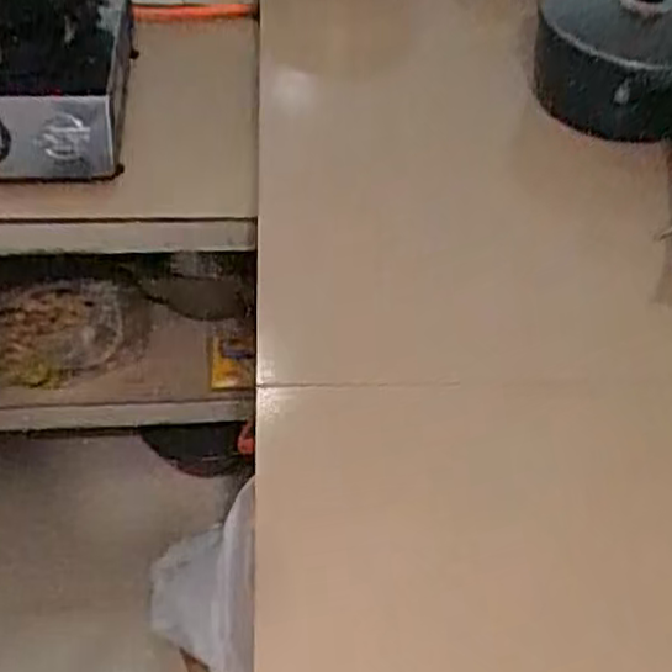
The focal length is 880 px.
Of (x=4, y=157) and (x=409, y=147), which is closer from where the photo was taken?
(x=4, y=157)

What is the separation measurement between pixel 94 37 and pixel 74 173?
235 mm

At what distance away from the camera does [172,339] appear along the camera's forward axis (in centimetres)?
127.1

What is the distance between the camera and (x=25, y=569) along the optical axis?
156.0 cm

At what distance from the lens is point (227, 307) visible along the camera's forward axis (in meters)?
1.28

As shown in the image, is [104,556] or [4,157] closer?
[4,157]

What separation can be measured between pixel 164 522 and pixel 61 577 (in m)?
0.21

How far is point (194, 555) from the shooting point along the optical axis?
1.21 metres

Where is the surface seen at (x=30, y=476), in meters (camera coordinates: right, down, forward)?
(-0.531, 0.245, 1.555)

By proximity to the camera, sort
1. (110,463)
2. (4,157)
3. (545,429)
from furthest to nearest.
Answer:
(110,463) > (4,157) > (545,429)

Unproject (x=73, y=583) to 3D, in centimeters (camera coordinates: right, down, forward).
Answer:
(-46.0, 43.5, 155.9)

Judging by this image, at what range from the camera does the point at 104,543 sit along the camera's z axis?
1556 mm

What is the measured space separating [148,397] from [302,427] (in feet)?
1.93

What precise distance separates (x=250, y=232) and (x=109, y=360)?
0.36 m

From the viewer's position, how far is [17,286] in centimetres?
125.8

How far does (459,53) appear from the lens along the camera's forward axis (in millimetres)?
1141

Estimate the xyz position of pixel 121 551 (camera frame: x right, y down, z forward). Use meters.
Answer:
(-0.375, 0.378, 1.555)

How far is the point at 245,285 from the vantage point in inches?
48.70

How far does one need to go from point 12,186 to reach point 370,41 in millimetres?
433

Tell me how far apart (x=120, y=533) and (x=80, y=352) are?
42.5 centimetres

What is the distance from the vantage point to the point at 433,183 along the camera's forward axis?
1.47 m

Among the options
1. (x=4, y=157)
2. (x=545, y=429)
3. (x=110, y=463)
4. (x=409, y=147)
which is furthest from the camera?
(x=110, y=463)

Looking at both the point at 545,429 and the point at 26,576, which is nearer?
the point at 545,429
